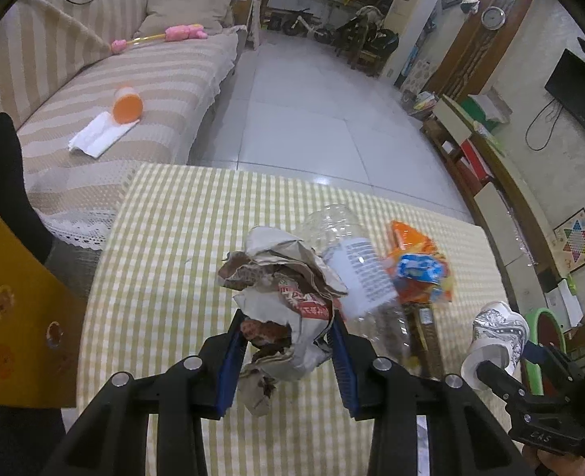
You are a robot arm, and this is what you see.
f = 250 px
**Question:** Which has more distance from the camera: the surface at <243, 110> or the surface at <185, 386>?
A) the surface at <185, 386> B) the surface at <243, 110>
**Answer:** B

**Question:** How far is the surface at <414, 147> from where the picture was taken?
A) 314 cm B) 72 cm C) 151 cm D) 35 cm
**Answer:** C

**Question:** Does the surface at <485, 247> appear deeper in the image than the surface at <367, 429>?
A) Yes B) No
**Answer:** A

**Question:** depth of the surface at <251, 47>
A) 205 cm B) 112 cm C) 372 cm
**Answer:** A

